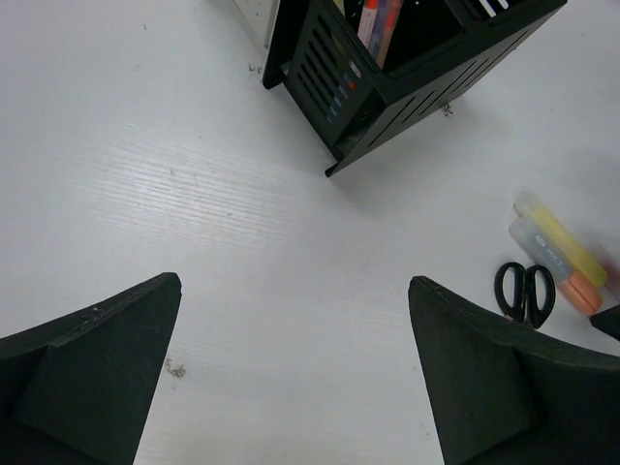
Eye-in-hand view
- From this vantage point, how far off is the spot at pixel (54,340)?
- 0.081 meters.
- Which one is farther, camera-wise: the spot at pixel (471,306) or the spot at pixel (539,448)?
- The spot at pixel (471,306).
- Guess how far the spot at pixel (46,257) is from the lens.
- 0.281 meters.
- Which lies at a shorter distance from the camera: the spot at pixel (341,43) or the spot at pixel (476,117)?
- The spot at pixel (341,43).
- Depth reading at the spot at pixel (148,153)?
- 0.315 meters.
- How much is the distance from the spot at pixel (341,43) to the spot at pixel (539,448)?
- 0.234 meters.
